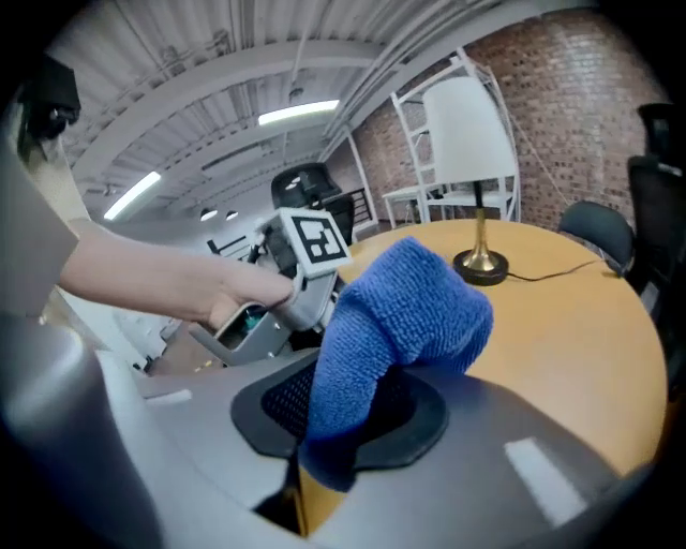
(1) Next: depth of the surface at (447,218) minus depth of the blue cloth at pixel (406,310).
Options: 3.28 m | 2.11 m | 5.11 m
Solution: 2.11 m
(2) Which sits further from the lens, the surface at (382,223) or the surface at (394,327)?
Options: the surface at (382,223) | the surface at (394,327)
Solution: the surface at (382,223)
(3) Quick one: depth of the surface at (383,346)?
Options: 0.25 m | 0.03 m | 0.07 m | 0.13 m
Solution: 0.07 m
(4) whether the surface at (355,154) is farther from the viewer than the surface at (300,121)
Options: Yes | No
Solution: Yes
(5) How far does the surface at (195,230) lie from the point of view of this shot?
Options: 2.54 m | 1.77 m | 1.24 m | 3.63 m
Solution: 3.63 m
